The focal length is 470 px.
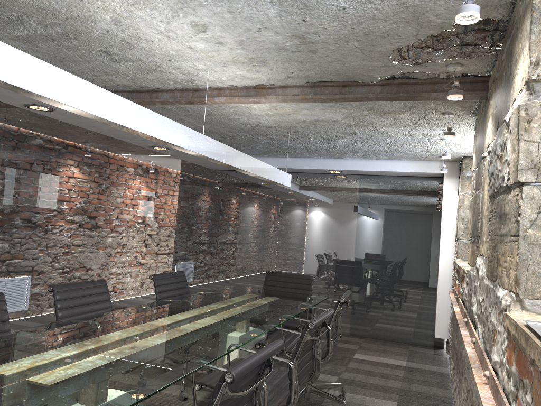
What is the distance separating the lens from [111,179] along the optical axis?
5381 mm

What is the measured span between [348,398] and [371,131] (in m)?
2.18

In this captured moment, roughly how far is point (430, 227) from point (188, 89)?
3.63 meters

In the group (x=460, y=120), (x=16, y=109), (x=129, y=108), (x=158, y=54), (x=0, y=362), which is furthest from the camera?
(x=16, y=109)

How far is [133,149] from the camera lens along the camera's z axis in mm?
5732

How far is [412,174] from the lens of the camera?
5523 millimetres

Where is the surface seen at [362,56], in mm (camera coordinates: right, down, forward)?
(463, -737, 2365)

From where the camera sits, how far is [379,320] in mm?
5715

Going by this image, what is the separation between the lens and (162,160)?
6.35 m

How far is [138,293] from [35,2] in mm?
4505

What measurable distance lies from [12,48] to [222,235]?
17.0 feet

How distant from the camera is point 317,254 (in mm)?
6055

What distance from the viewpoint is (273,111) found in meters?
3.61

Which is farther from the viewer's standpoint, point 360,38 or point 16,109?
point 16,109

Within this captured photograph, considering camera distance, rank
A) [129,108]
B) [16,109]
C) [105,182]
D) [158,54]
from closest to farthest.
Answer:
[129,108]
[158,54]
[16,109]
[105,182]

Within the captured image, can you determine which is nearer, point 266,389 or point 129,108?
point 266,389

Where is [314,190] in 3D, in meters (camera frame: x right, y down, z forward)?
(0.57, -0.16, 6.13)

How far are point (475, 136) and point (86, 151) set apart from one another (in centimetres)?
379

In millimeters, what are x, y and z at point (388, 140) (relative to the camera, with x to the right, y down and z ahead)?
(1105, -581, 4385)

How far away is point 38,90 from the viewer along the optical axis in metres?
1.51

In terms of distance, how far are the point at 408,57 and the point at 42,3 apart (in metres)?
1.73

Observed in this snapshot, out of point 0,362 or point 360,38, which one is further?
point 360,38

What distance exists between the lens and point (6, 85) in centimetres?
143
